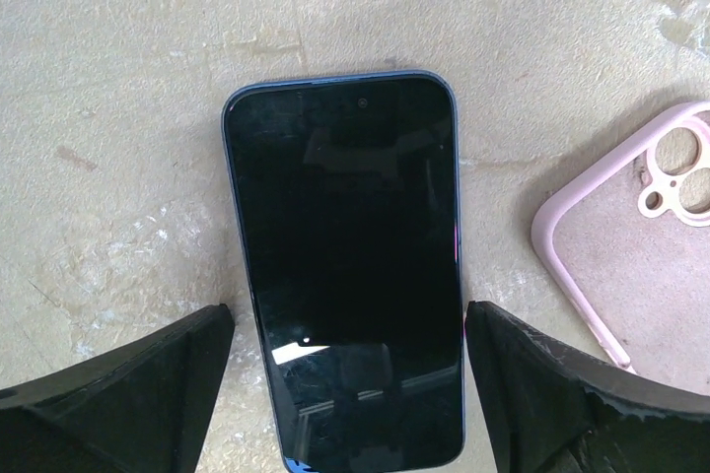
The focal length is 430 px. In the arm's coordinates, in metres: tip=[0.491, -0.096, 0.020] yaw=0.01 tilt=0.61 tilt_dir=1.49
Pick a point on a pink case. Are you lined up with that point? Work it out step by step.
Pink case: at (669, 273)
Where the gripper would land if lowered straight down: (350, 312)
Offset right in the image ~ 0.119 m
Offset up in the image ~ 0.011 m
Image right, in the arm's axes = (cos(yaw), sin(yaw)) = (cos(0.01), sin(0.01)) = (1.000, 0.010)
Image up, in the arm's axes = (-sin(yaw), cos(yaw)) = (-0.010, 1.000)
Move = offset right * image right + offset up * image up = 0.119 * (1.000, 0.010) + 0.011 * (-0.010, 1.000) = (0.119, 0.012) m
New position = tip + move = (0.491, -0.096) + (0.119, 0.012) = (0.610, -0.084) m
Distance to move = sqrt(0.119**2 + 0.012**2) = 0.120 m
Lined up (within 0.02 m)? 0.120 >= 0.02, so no
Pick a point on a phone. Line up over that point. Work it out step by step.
Phone: at (340, 142)
Where the gripper would land if lowered straight down: (350, 312)
Offset right in the image ~ -0.002 m
Offset up in the image ~ 0.057 m
Image right, in the arm's axes = (cos(yaw), sin(yaw)) = (cos(0.01), sin(0.01)) = (1.000, 0.010)
Image up, in the arm's axes = (-sin(yaw), cos(yaw)) = (-0.010, 1.000)
Move = offset right * image right + offset up * image up = -0.002 * (1.000, 0.010) + 0.057 * (-0.010, 1.000) = (-0.003, 0.057) m
New position = tip + move = (0.491, -0.096) + (-0.003, 0.057) = (0.488, -0.039) m
Distance to move = sqrt((-0.003)**2 + 0.057**2) = 0.057 m
Lined up to begin with (within 0.02 m)? 0.057 >= 0.02, so no
